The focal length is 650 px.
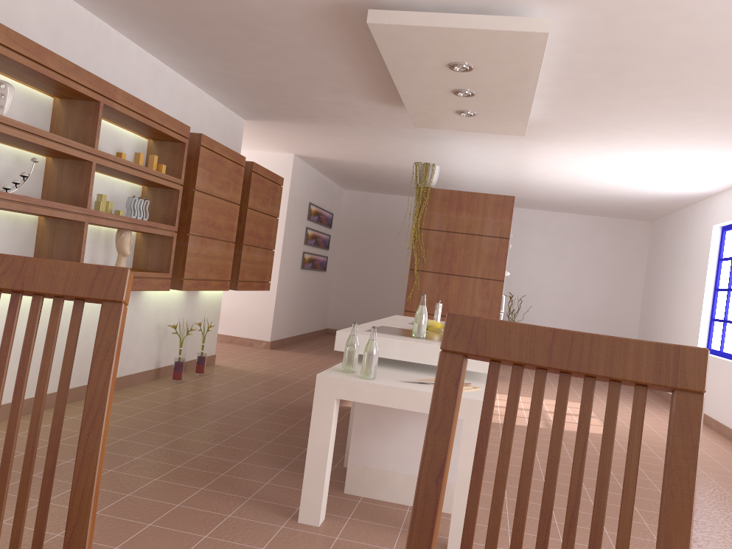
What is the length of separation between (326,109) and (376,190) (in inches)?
199

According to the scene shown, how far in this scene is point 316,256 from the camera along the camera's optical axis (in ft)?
32.6

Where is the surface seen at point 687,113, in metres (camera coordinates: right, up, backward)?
(2.24, 1.12, -4.56)

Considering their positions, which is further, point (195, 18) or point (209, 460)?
point (195, 18)

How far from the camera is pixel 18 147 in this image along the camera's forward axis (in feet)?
11.3

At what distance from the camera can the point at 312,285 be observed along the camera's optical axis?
9.93m

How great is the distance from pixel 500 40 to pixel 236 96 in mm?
3013

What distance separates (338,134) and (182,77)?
75.0 inches

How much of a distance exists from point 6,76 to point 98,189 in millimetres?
1011

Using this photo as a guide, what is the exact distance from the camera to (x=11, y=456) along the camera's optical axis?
0.97 meters

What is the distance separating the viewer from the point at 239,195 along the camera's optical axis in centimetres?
578

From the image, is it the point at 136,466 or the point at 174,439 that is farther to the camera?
the point at 174,439

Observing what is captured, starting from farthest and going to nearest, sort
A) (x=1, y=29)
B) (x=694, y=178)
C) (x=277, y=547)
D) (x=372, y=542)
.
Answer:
(x=694, y=178) > (x=1, y=29) > (x=372, y=542) > (x=277, y=547)

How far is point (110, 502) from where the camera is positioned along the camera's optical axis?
9.09ft

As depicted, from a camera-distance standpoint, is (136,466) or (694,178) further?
(694,178)

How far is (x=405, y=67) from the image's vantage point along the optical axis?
3914mm

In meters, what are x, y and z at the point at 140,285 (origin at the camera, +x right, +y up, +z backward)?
(-1.50, -0.07, -4.33)

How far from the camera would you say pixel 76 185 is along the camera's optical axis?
3.69m

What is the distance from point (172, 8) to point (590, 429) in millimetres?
4668

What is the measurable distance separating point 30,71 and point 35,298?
8.66 feet

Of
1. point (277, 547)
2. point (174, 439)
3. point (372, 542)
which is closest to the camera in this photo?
point (277, 547)

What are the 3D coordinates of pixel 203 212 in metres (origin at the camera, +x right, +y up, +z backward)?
(-1.27, 0.49, -5.13)

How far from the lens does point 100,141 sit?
421 centimetres
